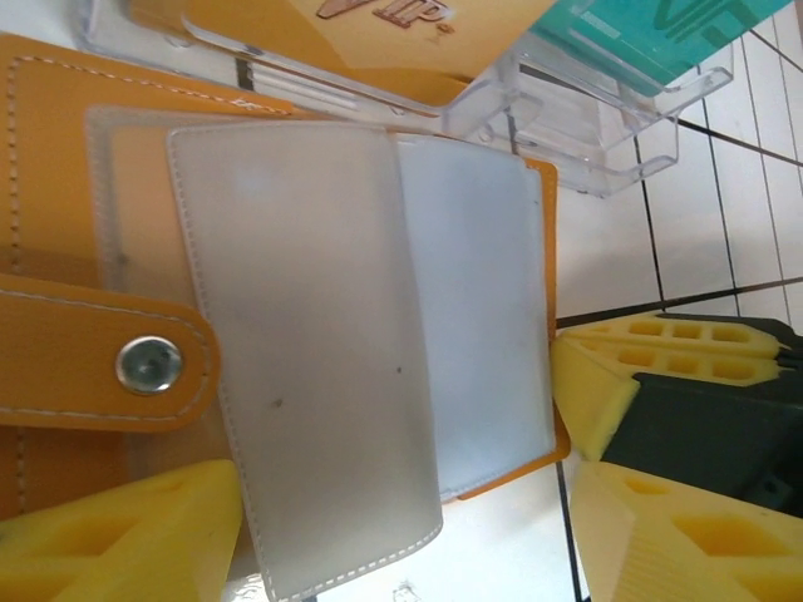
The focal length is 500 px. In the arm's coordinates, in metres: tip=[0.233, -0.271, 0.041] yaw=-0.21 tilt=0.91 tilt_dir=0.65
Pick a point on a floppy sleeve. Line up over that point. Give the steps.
Floppy sleeve: pixel (314, 351)
Spot straight below the gripper: (348, 471)
Offset right in the picture ≈ -0.010 m
Offset up in the picture ≈ 0.027 m
Picture right, in the arm's axes = (cos(yaw), sin(yaw)) = (cos(-0.21), sin(-0.21)) = (0.978, -0.208)
Picture up, in the arm's axes = (-sin(yaw), cos(yaw)) = (0.208, 0.978)
Move = offset right × picture right + offset up × picture up = -0.010 × (0.978, -0.208) + 0.027 × (0.208, 0.978) = (-0.004, 0.028) m
Goal = tip + move = (0.233, -0.271) + (-0.004, 0.028) = (0.229, -0.243) m
Distance to move = √((-0.004)² + 0.028²) = 0.028 m
Lined up already (within 0.02 m)? 0.028 ≥ 0.02, so no
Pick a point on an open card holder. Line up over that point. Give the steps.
Open card holder: pixel (50, 188)
Spot straight below the gripper: (348, 471)
Offset right in the picture ≈ -0.059 m
Offset up in the picture ≈ 0.053 m
Picture right, in the arm's axes = (cos(yaw), sin(yaw)) = (cos(-0.21), sin(-0.21)) = (0.978, -0.208)
Picture up, in the arm's axes = (-sin(yaw), cos(yaw)) = (0.208, 0.978)
Move = offset right × picture right + offset up × picture up = -0.059 × (0.978, -0.208) + 0.053 × (0.208, 0.978) = (-0.047, 0.064) m
Goal = tip + move = (0.233, -0.271) + (-0.047, 0.064) = (0.186, -0.207) m
Distance to move = √((-0.047)² + 0.064²) = 0.079 m
Lined up already (within 0.02 m)? 0.079 ≥ 0.02, so no
